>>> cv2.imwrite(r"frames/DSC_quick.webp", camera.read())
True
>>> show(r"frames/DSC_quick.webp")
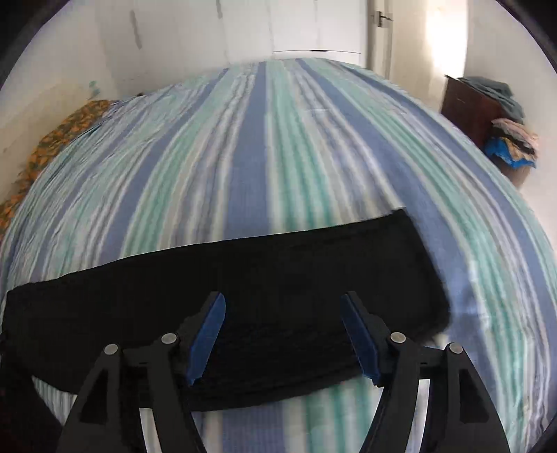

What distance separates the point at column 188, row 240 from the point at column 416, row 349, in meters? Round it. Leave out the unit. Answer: 0.23
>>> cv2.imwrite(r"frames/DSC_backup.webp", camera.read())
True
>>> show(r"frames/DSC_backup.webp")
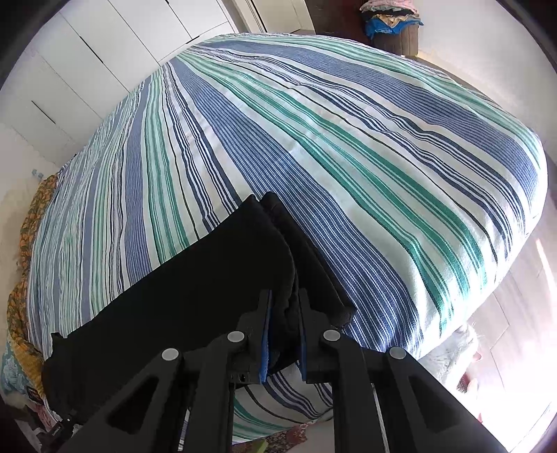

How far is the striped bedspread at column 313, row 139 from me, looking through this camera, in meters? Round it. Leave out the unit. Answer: 0.20
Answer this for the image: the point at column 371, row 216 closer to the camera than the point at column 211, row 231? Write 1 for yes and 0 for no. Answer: 1
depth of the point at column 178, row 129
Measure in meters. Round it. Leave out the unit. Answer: 0.33
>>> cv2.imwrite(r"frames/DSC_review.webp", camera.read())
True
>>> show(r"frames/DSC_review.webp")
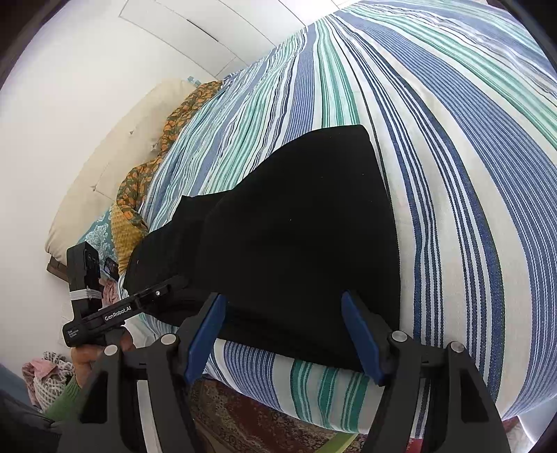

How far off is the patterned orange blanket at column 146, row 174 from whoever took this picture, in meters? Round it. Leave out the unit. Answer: 0.84
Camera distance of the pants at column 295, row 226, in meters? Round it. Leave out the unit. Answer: 0.15
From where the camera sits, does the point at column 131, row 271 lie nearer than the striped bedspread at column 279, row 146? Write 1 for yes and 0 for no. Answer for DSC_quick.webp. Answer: 1
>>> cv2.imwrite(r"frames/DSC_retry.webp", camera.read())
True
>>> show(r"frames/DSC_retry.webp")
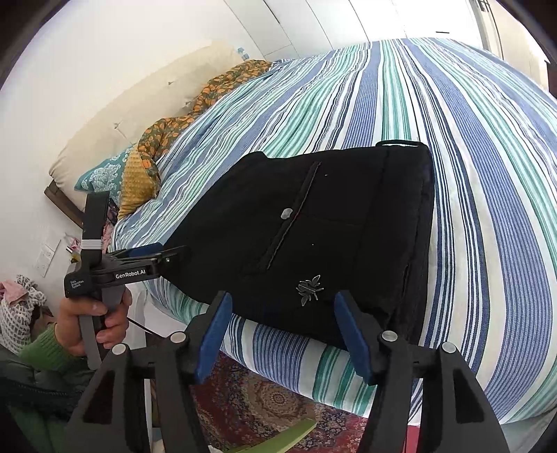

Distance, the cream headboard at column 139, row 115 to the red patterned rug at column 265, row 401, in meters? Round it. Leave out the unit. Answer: 1.42
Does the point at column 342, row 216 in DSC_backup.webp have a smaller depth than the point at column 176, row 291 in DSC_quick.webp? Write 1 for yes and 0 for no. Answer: 1
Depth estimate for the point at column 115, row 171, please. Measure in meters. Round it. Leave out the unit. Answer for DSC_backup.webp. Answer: 0.39
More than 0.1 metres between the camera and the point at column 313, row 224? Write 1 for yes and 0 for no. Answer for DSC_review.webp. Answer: 1
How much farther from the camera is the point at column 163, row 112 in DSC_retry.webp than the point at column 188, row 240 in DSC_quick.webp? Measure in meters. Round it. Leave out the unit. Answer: 0.70
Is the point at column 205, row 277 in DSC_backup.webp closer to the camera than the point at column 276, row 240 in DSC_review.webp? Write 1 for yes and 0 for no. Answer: 0
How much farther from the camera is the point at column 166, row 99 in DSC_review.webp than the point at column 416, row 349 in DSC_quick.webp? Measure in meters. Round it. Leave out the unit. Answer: 1.11
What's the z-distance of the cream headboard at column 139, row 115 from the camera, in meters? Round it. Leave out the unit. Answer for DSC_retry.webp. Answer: 0.83
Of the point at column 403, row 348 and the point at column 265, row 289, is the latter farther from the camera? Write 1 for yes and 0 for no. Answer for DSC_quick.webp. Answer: 1
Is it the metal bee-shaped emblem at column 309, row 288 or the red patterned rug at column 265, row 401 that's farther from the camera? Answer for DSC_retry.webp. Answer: red patterned rug
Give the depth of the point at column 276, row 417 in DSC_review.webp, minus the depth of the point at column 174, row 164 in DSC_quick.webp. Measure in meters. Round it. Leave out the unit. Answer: 0.23
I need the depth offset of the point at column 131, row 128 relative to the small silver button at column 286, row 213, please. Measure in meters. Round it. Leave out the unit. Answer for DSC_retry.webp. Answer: 0.60
